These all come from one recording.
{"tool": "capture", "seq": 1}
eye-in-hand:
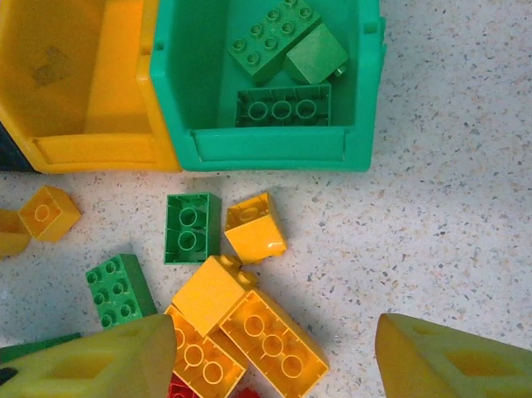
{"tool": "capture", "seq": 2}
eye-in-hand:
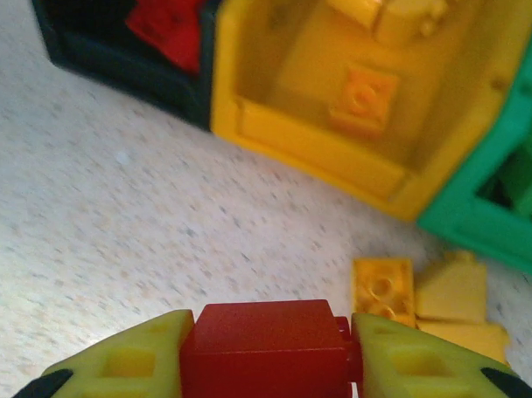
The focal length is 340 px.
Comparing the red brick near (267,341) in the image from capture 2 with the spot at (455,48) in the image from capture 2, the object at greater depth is the spot at (455,48) in the image from capture 2.
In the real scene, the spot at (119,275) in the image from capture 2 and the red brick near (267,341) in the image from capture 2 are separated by 178mm, point to point.
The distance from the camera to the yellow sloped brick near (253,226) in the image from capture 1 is 210mm.
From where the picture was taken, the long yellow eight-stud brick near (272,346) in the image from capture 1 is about 203mm away.
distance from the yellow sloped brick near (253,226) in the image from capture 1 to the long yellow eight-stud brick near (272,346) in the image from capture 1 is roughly 73mm
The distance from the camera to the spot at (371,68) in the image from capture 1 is 164mm.
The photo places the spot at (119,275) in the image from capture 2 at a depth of 224mm.
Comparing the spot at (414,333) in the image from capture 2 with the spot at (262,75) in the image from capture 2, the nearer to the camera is the spot at (414,333) in the image from capture 2.
